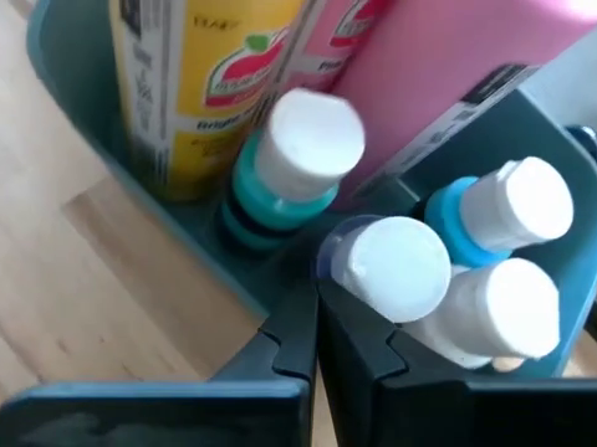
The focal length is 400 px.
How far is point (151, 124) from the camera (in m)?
0.131
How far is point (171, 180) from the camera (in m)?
0.165
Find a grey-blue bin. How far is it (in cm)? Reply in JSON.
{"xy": [514, 134], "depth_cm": 18.1}
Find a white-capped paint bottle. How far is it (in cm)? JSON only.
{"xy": [494, 320], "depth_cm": 10.8}
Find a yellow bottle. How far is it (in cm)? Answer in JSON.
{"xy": [198, 47], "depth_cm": 9.3}
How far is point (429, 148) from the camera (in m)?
0.154
